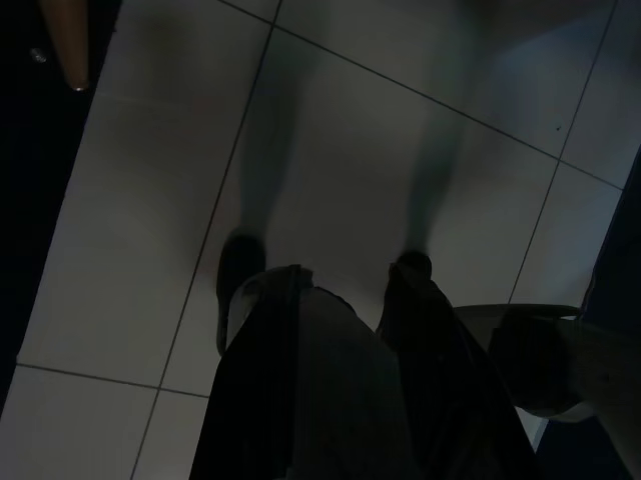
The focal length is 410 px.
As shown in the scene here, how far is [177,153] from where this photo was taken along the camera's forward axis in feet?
1.802

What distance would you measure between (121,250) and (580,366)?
0.534 meters

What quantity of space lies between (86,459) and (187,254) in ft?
1.072

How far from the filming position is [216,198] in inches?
22.50

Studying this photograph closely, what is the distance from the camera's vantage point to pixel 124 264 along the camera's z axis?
1.807ft

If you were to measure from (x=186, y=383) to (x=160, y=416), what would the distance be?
60 mm

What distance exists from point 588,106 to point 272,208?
609mm

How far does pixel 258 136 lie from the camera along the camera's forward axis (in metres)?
0.577

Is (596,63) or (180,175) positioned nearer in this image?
(180,175)

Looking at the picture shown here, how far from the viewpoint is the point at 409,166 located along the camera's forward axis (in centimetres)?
64.4

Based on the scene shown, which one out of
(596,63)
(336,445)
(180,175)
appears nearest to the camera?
(336,445)

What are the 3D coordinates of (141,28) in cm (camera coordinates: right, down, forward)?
(-23.2, -26.6, 51.3)

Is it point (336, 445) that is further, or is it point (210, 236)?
point (210, 236)

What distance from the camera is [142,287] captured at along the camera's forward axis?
1.841 feet

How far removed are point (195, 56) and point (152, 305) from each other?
1.126ft

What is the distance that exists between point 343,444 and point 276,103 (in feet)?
1.809

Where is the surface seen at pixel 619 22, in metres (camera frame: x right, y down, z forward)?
(0.541, -0.398, 0.751)

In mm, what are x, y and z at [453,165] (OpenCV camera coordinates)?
(209, -120, 667)

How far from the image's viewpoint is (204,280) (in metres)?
0.582

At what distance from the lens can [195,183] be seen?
22.09 inches

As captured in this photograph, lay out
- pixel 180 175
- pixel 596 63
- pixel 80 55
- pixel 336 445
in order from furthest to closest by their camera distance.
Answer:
pixel 596 63 > pixel 180 175 > pixel 80 55 > pixel 336 445

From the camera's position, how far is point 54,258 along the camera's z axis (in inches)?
20.82

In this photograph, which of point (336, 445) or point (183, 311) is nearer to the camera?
point (336, 445)
